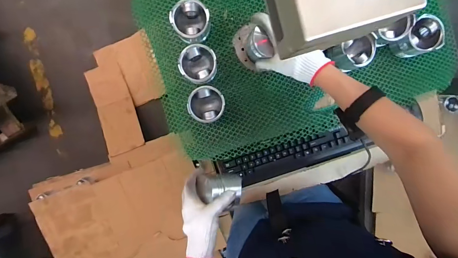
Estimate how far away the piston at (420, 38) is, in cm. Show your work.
Endpoints: (397, 57), (439, 18)
Real size ≈ 12.4 cm
Apparent size = √((439 - 397)² + (57 - 18)²) = 57 px
Focal length ≈ 260 px
Depth = focal length · real size / apparent size = 260 · 12.4 / 57 = 56.6 cm
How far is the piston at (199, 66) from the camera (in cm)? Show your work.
Endpoints: (197, 43), (197, 84)
Real size ≈ 8.7 cm
Apparent size = 84 - 43 = 41 px
Depth = focal length · real size / apparent size = 260 · 8.7 / 41 = 55.2 cm
